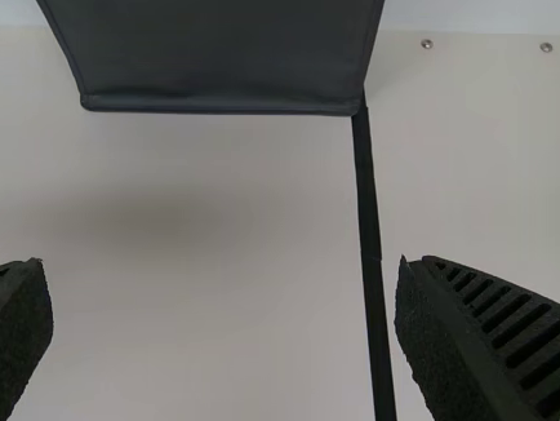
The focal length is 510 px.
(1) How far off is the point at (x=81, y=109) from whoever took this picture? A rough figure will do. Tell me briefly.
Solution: It's about 537 millimeters away.
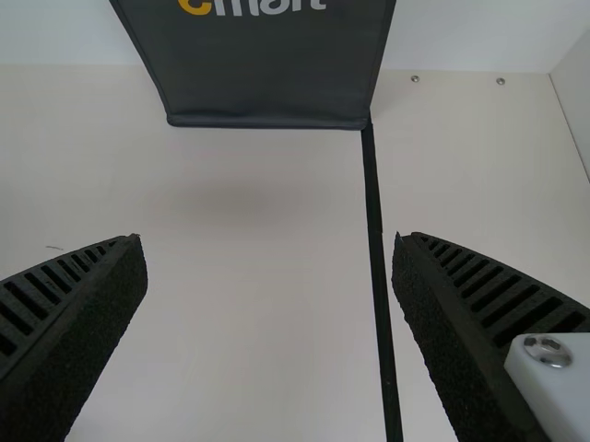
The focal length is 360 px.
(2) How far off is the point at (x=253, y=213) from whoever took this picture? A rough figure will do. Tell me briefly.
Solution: It's about 477 millimeters away.
